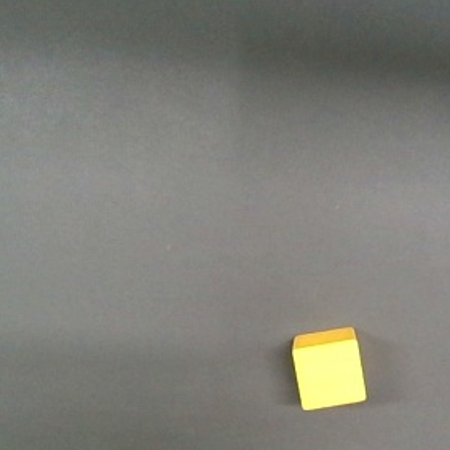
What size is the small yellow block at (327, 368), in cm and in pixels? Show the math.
True size ≈ 5.7 cm
Opposite edges: (322, 333), (334, 405)
Apparent size = √((334 − 322)² + (405 − 333)²) = 73 px
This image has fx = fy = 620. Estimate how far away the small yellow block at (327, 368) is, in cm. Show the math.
Distance from the camera = focal length × true size / apparent size = 620 × 5.7 / 73 = 48.4 cm
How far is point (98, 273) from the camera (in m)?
0.509
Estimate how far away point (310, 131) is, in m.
0.491
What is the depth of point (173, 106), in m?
0.486
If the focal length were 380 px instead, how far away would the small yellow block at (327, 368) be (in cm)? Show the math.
Distance from the camera = focal length × true size / apparent size = 380 × 5.7 / 73 = 29.7 cm
